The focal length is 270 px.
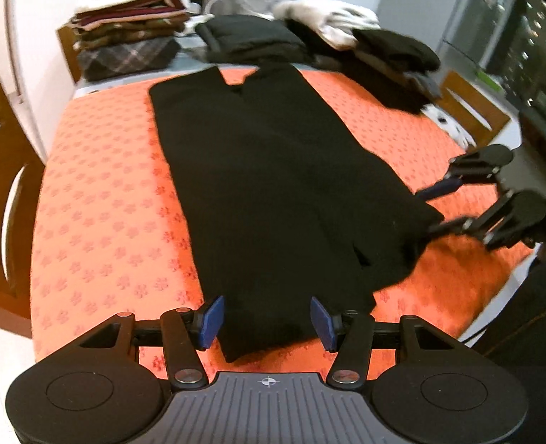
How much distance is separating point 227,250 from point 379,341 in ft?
0.436

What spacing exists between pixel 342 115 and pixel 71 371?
0.484m

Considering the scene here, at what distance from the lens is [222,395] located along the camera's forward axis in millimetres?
50

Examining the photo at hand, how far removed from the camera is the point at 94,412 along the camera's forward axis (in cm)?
3.6

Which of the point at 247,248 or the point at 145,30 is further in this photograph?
the point at 145,30

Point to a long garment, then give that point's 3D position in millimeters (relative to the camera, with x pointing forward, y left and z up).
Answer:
(272, 186), at (242, 1, 32)

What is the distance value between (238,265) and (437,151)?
482 mm

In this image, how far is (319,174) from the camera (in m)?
0.282

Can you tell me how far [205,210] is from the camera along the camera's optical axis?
0.213 meters

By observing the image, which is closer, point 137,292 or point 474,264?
point 137,292

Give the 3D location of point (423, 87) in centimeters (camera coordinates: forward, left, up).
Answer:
(48.1, -33.9, 30.8)

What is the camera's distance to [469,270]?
0.271 meters

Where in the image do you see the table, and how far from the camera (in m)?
[104, 207], 0.224 m

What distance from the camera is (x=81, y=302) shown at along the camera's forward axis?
0.165 meters

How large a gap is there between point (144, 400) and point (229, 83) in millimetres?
492

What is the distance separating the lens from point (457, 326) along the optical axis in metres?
0.219

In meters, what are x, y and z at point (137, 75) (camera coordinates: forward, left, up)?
(0.422, 0.263, 0.293)

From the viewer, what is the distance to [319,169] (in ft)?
0.942

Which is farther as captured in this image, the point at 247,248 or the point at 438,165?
the point at 438,165
